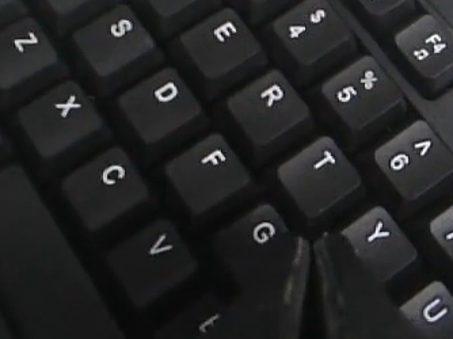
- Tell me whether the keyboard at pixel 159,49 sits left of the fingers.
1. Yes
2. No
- 1
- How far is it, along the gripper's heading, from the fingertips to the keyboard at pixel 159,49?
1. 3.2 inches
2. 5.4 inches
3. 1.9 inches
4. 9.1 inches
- 3
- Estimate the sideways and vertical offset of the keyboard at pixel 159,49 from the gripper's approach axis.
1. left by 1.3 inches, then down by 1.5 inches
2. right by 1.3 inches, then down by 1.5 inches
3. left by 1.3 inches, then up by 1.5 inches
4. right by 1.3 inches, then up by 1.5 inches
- 3
